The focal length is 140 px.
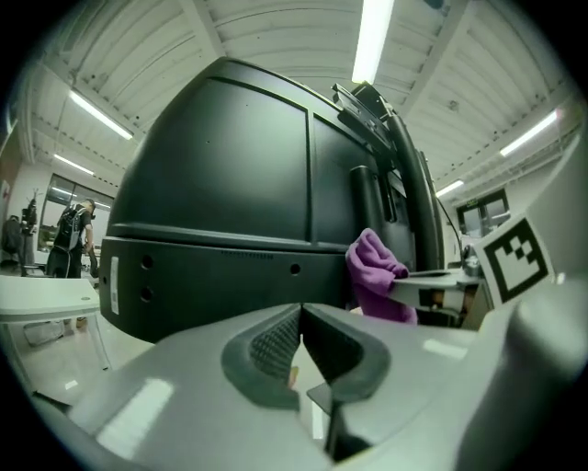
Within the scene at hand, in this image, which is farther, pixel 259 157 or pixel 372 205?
pixel 372 205

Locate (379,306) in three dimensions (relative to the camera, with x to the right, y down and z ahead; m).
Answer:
(0.112, 0.098, 0.159)

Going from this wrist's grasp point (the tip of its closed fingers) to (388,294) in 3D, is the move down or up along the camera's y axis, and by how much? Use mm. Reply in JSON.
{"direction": "down", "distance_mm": 22}

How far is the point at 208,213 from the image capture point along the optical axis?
0.462ft

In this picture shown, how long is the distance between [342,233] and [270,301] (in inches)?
6.56

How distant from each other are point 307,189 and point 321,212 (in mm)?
44

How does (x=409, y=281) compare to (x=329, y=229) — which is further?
(x=329, y=229)

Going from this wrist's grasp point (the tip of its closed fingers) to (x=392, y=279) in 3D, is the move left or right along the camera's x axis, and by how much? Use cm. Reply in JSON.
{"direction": "right", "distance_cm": 11.2}

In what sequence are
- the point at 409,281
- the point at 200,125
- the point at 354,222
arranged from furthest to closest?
the point at 354,222 → the point at 200,125 → the point at 409,281

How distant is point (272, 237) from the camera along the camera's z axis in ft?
0.57

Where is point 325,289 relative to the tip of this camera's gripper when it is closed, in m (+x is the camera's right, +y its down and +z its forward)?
(0.032, 0.022, 0.071)

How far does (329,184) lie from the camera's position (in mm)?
251

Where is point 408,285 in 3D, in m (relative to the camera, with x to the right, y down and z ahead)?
(0.122, 0.056, 0.122)

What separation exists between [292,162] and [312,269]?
0.17 m

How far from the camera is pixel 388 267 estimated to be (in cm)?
16.4

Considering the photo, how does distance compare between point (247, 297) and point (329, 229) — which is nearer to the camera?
point (247, 297)

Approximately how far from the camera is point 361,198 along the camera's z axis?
278mm

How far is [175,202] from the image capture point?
4.88 inches

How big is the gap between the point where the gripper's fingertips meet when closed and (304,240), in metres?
0.10

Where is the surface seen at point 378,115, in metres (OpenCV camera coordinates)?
(0.421, -0.613, 0.516)

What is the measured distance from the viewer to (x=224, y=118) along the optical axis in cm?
16.8

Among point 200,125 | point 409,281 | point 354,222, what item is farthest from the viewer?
point 354,222

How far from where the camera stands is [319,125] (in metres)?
0.28

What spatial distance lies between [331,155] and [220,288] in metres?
0.31

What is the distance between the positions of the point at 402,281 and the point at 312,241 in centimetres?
12.8

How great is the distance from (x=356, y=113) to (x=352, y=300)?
34.6 centimetres

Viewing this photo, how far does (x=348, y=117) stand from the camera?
0.20 meters
